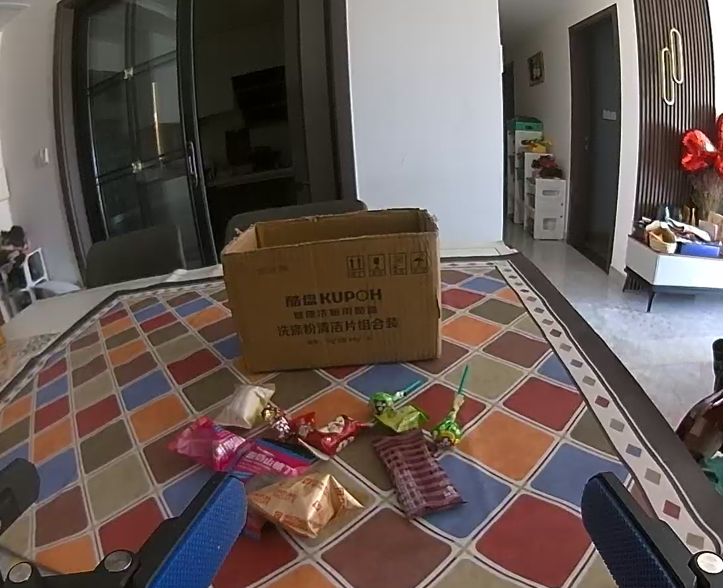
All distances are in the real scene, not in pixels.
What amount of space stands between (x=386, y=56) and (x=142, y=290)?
121.4 centimetres

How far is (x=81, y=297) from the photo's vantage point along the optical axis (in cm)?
95.4

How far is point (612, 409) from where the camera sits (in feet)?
1.099

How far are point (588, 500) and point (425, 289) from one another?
1.112ft

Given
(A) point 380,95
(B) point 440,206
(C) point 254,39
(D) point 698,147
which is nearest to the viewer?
(A) point 380,95

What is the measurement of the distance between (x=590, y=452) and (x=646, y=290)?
8.569ft

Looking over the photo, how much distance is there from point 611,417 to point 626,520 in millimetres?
321

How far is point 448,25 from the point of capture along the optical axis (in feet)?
4.433

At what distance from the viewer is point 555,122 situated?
3414mm

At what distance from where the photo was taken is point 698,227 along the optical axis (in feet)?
6.448

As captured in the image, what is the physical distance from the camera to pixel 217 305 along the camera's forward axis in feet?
2.339

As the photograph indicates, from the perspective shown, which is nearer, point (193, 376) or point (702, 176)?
point (193, 376)

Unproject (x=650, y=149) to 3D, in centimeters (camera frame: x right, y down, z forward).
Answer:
(178.3, -101.2, 202.7)

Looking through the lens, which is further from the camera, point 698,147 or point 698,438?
point 698,147

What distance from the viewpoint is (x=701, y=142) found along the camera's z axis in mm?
1787

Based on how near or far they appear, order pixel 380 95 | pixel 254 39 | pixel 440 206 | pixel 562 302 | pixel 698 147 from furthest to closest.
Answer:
pixel 254 39
pixel 698 147
pixel 440 206
pixel 380 95
pixel 562 302

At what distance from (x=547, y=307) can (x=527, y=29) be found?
4452 mm

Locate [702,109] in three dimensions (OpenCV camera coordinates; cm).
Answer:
(217.1, -137.0, 181.0)

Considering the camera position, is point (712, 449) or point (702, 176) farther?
point (702, 176)

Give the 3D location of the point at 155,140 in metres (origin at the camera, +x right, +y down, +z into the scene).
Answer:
(-1.014, -0.769, 1.721)

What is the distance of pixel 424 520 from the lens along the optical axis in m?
0.257

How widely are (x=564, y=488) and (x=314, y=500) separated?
7.39 inches

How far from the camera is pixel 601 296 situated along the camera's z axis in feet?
7.540
